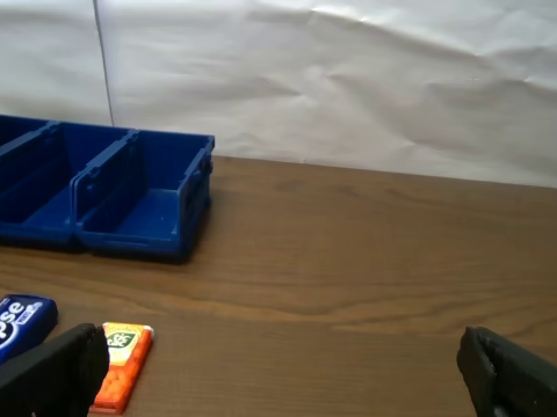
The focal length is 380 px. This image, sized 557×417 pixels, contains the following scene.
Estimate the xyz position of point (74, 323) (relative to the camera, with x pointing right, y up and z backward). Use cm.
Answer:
(-16.4, -9.3, -30.7)

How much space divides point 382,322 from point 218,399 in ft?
0.504

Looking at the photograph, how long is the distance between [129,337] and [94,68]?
0.417 metres

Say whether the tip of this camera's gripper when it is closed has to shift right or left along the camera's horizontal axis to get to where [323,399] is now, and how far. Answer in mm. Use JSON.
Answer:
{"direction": "right", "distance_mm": 29}

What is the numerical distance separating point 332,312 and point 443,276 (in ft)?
0.453

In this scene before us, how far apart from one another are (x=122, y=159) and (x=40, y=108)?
26.3 cm

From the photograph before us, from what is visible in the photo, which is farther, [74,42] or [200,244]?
[74,42]

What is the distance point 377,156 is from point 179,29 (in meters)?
0.327

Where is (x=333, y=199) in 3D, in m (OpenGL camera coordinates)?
(0.076, 0.012, -0.520)

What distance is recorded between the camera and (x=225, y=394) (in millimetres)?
263

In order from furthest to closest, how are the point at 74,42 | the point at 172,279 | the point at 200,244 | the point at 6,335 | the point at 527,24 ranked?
1. the point at 74,42
2. the point at 527,24
3. the point at 200,244
4. the point at 172,279
5. the point at 6,335

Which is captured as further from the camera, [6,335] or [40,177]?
[40,177]

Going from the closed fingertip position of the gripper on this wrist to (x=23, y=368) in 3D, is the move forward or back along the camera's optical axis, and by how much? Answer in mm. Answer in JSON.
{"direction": "back", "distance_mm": 31}

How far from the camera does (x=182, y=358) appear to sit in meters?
0.286

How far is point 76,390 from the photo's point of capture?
77 mm

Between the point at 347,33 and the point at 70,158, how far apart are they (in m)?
0.385

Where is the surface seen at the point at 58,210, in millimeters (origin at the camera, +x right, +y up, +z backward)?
(-248, -2, -433)

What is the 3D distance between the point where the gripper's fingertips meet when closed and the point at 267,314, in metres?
0.239

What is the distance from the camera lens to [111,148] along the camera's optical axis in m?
0.399

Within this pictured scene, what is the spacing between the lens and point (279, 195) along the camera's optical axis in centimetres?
51.9

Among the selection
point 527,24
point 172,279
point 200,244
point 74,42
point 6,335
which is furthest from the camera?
point 74,42

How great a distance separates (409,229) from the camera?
1.531 feet

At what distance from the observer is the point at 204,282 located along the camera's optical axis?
360 millimetres

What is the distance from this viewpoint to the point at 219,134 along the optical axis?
56.8cm

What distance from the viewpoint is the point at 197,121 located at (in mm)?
559

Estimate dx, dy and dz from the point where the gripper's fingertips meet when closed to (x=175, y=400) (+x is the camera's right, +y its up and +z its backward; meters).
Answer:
(-0.072, -0.099, -0.157)

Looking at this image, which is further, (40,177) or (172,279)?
(40,177)
